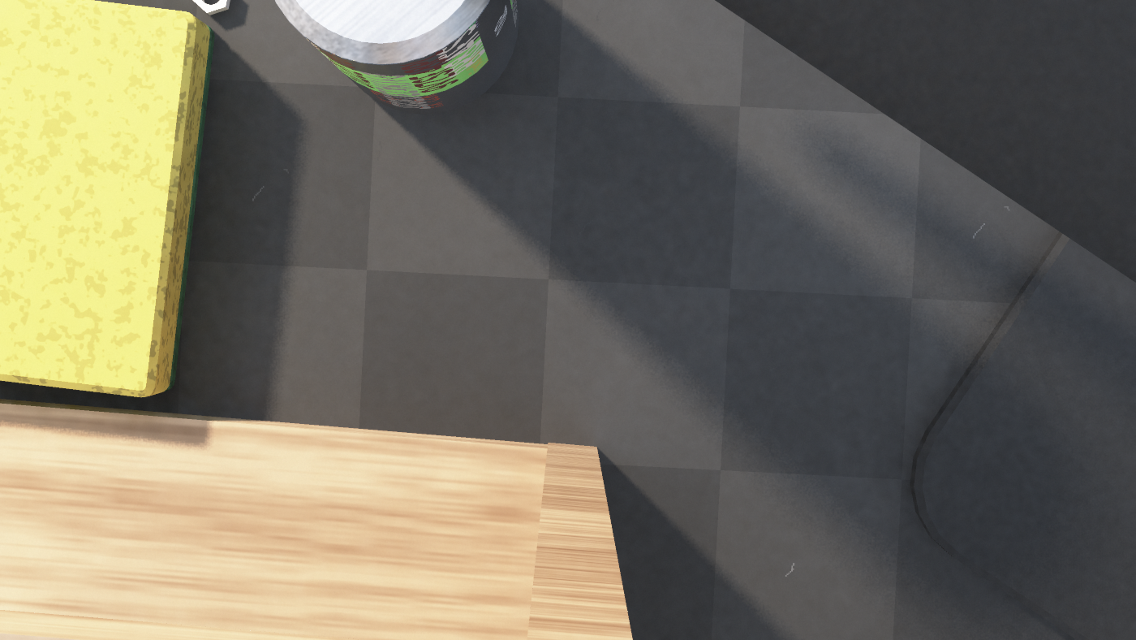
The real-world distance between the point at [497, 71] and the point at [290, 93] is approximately 64 millimeters.
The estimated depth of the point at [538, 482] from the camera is 529 millimeters.
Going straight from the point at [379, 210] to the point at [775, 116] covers 116 millimeters.
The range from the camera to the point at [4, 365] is 512 millimeters.
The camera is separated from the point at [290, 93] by 540 millimeters.
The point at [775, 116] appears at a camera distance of 541 millimeters.
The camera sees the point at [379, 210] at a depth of 541 millimeters.
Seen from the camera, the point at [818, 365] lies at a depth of 542 millimeters.
